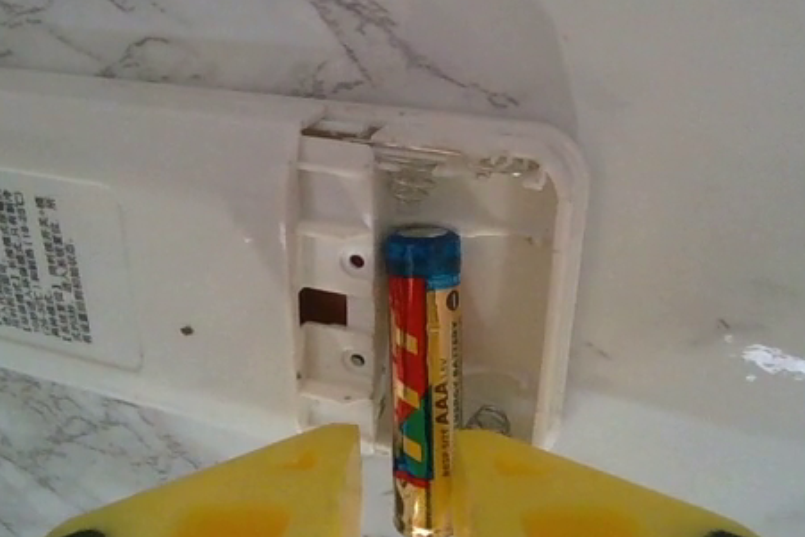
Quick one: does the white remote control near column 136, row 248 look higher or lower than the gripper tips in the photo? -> higher
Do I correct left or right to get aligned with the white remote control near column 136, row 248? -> left
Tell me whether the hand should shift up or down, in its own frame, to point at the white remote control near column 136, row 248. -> up
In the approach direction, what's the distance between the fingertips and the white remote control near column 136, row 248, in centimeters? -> 1.8
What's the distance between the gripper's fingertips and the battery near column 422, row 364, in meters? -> 0.013
